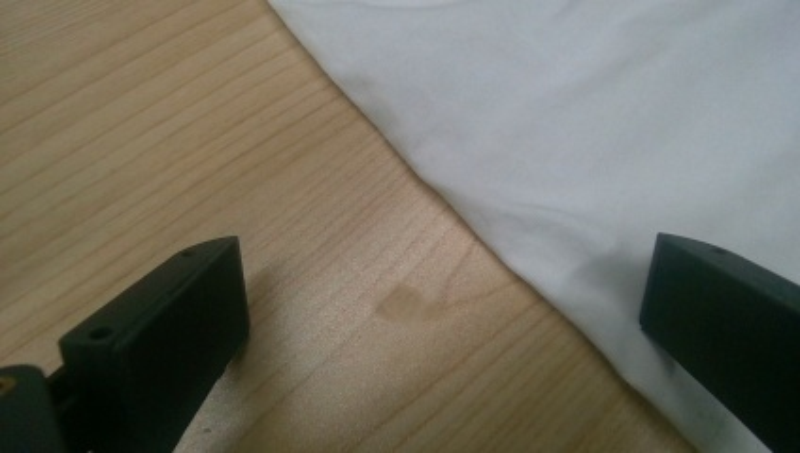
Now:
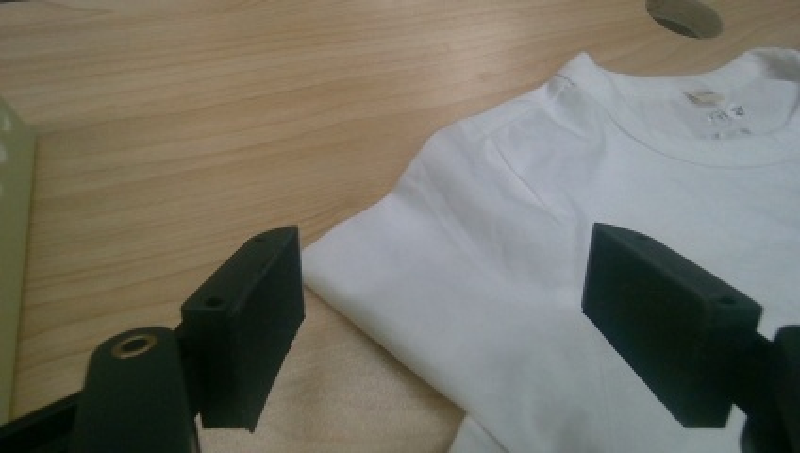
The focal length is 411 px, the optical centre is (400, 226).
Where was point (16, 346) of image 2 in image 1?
out of view
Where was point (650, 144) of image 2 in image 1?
out of view
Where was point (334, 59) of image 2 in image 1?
out of view
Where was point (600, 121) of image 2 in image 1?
out of view
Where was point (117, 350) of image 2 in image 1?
on the gripper
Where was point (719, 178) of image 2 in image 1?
out of view
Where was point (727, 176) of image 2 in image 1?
out of view
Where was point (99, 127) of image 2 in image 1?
out of view
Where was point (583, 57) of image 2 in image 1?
out of view
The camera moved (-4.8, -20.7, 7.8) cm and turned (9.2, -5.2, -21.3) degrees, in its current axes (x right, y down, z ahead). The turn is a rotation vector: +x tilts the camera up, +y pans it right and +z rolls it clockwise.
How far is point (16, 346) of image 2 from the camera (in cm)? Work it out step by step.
Same point in image 1: out of view, so can't triangulate
Depth ≈ 12.6 cm
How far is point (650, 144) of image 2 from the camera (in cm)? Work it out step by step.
Same point in image 1: out of view, so can't triangulate
Depth ≈ 19.6 cm
